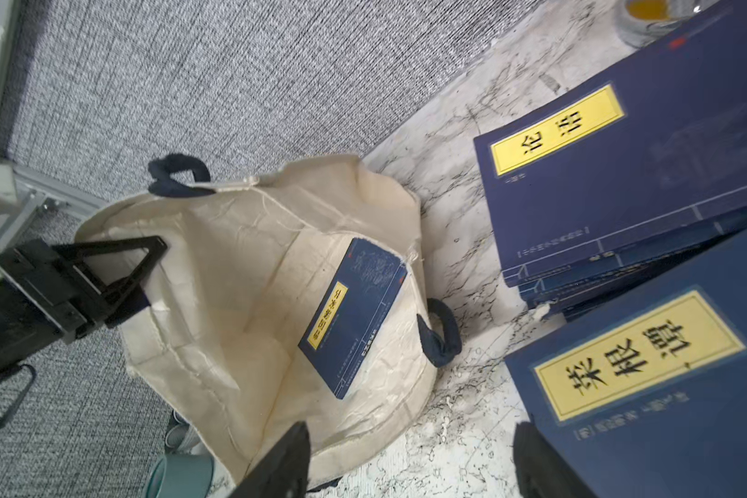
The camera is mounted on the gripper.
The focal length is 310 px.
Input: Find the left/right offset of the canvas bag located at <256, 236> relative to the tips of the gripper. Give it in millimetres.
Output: Left 223 mm
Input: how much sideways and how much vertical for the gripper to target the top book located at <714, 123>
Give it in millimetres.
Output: Right 185 mm and up 78 mm
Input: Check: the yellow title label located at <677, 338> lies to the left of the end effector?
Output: Nope
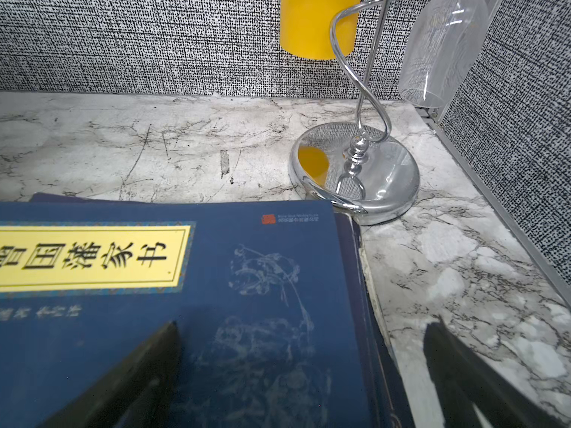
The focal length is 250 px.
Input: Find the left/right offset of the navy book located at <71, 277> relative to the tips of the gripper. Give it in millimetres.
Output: Left 104 mm
